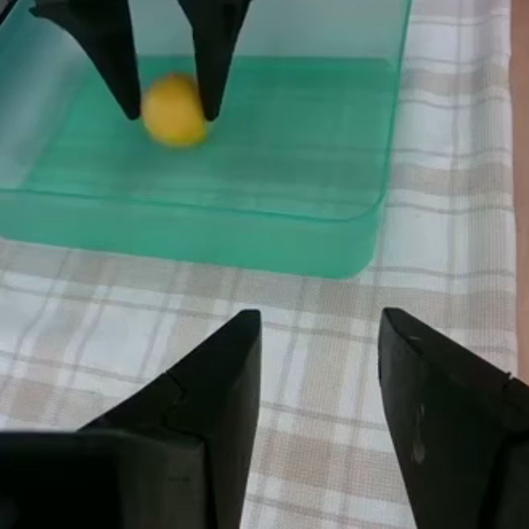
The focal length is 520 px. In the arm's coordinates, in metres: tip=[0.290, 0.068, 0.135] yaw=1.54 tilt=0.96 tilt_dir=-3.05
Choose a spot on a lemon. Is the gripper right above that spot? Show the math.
Lemon: pixel (172, 111)
Going straight down, the gripper lands at: (354, 470)
Offset right in the image ≈ -0.085 m
Offset up in the image ≈ 0.184 m
Image right, in the arm's axes = (cos(yaw), sin(yaw)) = (cos(1.54), sin(1.54)) = (0.031, 1.000)
Image up, in the arm's axes = (-sin(yaw), cos(yaw)) = (-1.000, 0.031)
Move = offset right · image right + offset up · image up = -0.085 · (0.031, 1.000) + 0.184 · (-1.000, 0.031) = (-0.187, -0.079) m
New position = tip + move = (0.290, 0.068) + (-0.187, -0.079) = (0.103, -0.011) m
Distance to move = √((-0.187)² + (-0.079)²) = 0.203 m
Lined up (within 0.02 m)? 0.203 ≥ 0.02, so no
